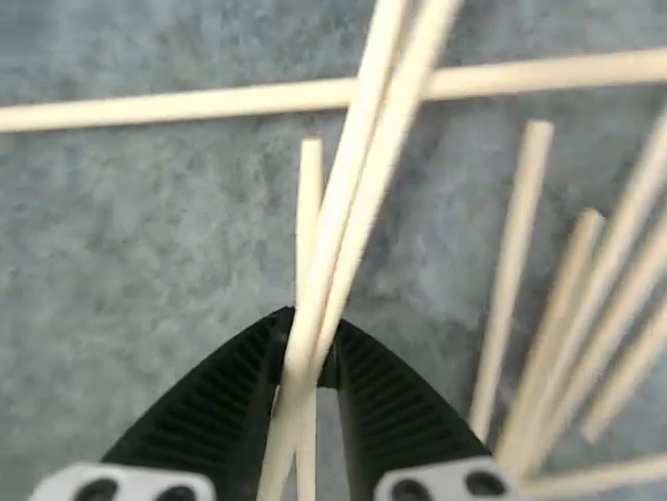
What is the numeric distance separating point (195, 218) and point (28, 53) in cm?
5.3

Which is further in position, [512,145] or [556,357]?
[556,357]

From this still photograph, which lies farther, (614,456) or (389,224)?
(614,456)

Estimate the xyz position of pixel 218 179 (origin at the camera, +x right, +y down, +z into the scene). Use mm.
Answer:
(-33, -19, 124)

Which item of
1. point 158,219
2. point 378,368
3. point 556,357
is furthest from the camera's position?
point 556,357

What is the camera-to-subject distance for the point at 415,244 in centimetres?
13.5

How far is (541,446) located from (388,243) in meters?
0.100

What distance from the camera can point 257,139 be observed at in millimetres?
120

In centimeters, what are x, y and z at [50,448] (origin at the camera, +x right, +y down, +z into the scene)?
(-10.0, 6.7, 16.1)

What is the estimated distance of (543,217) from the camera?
0.436 ft

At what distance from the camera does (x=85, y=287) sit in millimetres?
137

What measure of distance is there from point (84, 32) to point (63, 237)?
0.054m

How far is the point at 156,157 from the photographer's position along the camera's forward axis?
12.1 centimetres

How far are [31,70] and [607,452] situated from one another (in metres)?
0.217

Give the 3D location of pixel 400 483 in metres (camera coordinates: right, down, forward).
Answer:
(0.009, 0.037, 0.076)

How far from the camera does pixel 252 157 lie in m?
0.122

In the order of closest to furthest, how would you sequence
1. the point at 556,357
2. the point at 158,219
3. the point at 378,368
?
the point at 378,368
the point at 158,219
the point at 556,357

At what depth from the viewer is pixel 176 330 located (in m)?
0.144

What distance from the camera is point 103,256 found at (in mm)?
133

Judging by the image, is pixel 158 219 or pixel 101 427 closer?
pixel 158 219

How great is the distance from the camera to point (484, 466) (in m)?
0.078

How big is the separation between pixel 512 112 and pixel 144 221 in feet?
0.333

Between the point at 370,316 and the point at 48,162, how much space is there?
3.82 inches
